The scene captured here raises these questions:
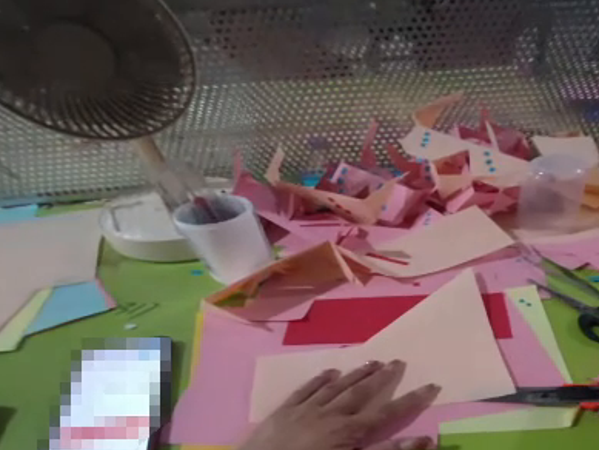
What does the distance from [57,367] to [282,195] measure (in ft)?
1.098

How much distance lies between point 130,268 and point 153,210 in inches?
4.10

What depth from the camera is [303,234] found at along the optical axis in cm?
58.9

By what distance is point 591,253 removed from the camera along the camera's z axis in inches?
18.72

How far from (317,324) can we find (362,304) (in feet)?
0.173

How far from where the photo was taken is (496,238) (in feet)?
1.704

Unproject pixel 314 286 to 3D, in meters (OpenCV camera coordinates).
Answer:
(0.014, 0.082, 0.515)

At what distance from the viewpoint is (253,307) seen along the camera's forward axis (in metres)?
0.501

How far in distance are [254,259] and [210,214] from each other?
6.5 cm

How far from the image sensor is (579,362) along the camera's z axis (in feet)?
1.106

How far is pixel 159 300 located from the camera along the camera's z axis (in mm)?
547

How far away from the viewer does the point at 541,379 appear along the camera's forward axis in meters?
0.326

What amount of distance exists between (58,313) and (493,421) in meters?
0.456

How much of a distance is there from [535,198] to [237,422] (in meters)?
0.469

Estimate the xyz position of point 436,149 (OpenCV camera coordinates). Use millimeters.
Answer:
(159, -114, 590)

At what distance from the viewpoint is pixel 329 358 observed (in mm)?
403

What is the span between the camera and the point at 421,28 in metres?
1.950

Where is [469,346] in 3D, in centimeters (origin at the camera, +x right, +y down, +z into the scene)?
(14.1, 13.1, 38.0)
